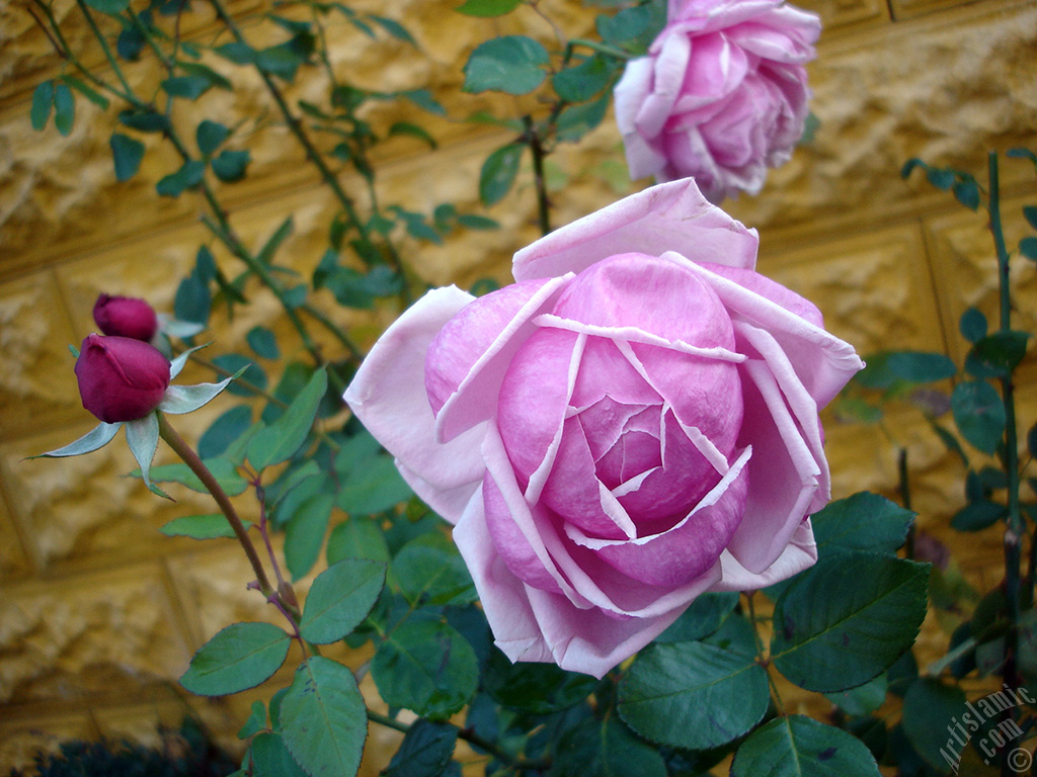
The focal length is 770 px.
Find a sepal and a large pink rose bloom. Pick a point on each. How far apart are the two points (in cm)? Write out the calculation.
Sepal: pixel (86, 441), depth ≈ 17.9 cm
Large pink rose bloom: pixel (615, 425), depth ≈ 14.2 cm
Gap across the image ≈ 11.8 cm
Depth gap = 17.9 - 14.2 = 3.7 cm
Straight-line distance = sqrt(gap across the image^2 + depth gap^2) = sqrt(11.8^2 + 3.7^2) = 12.4 cm
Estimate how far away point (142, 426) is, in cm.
18.1
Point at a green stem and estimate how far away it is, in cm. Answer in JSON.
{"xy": [1013, 447], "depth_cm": 25.6}
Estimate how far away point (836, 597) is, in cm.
17.4
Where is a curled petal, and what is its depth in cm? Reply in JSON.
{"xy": [641, 233], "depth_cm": 16.3}
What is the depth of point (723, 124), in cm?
25.6
